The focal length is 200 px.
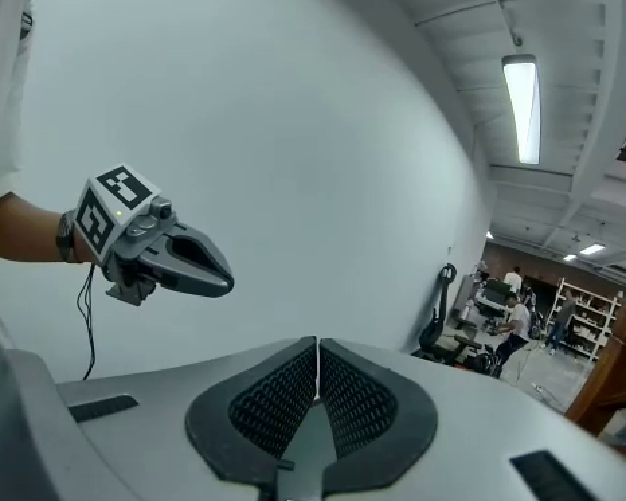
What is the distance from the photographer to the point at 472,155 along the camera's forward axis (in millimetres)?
1565

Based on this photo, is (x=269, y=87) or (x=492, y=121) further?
(x=492, y=121)

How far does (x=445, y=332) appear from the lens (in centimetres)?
163.6

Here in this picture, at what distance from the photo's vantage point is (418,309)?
1.708 meters

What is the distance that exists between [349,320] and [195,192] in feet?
3.271

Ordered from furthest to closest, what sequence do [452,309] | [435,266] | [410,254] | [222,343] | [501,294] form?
[501,294]
[452,309]
[435,266]
[410,254]
[222,343]

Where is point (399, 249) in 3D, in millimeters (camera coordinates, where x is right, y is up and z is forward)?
(540, 4, 1202)

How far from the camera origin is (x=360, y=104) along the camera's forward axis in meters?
0.730

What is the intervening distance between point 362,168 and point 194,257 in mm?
794

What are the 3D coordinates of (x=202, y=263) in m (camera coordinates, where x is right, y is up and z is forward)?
(-0.144, -0.019, 0.247)

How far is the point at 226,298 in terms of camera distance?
0.682m

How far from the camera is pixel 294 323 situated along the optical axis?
2.954 ft

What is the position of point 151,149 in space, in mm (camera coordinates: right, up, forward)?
(-438, 263, 423)

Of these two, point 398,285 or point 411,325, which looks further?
point 411,325

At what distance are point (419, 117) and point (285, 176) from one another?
0.947 metres

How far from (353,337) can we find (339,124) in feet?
3.876

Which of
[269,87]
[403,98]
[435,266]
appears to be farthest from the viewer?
[435,266]

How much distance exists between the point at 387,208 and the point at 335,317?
64.2 centimetres

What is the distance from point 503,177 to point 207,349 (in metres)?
3.492

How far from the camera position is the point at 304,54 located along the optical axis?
53.8 cm

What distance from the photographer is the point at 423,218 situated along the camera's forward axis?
1276 mm

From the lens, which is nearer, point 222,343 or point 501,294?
point 222,343

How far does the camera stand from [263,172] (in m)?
0.623
